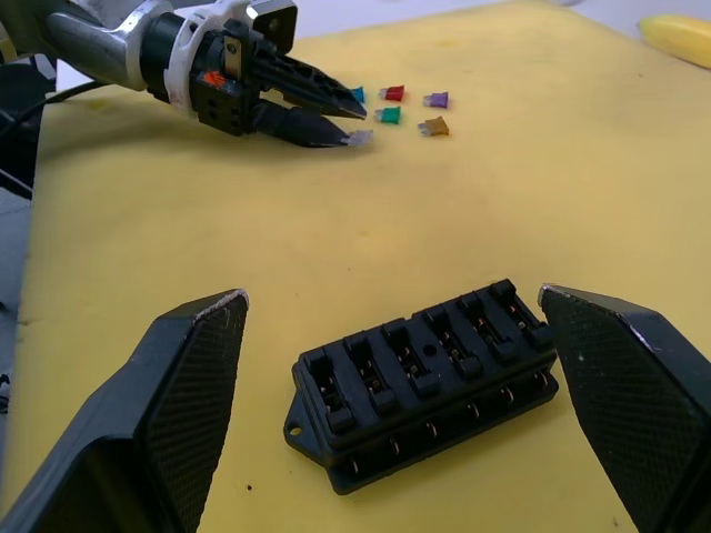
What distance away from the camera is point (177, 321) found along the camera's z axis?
7.7 cm

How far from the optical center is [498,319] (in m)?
0.168

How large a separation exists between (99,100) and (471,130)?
0.984 ft

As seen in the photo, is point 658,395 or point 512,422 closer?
point 658,395

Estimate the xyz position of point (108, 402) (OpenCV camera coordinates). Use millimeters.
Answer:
(-35, 20, 61)

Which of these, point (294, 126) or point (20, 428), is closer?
point (20, 428)

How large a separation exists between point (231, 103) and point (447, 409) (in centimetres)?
23.0

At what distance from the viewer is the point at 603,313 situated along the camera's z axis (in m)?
0.079

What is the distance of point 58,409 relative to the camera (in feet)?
0.584

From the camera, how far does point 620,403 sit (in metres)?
0.075

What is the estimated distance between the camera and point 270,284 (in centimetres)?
22.0

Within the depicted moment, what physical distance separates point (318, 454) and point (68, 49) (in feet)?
1.007

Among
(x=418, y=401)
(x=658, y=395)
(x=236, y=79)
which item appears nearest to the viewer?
(x=658, y=395)

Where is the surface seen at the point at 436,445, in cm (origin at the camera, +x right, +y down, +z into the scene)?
(2.9, 6.5, 15.3)

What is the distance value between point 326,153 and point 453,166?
8.5 cm

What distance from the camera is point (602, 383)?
3.17 inches

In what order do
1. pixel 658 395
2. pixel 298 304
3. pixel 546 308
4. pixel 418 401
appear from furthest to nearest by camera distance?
1. pixel 298 304
2. pixel 418 401
3. pixel 546 308
4. pixel 658 395

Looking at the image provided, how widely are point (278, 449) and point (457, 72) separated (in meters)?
0.345

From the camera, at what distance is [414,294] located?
214 millimetres

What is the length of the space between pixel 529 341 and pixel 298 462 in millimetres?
96

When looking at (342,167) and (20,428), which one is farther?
(342,167)

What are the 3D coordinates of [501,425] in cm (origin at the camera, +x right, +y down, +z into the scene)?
(5.7, 6.4, 17.0)

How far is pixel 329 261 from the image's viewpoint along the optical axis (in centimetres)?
23.0
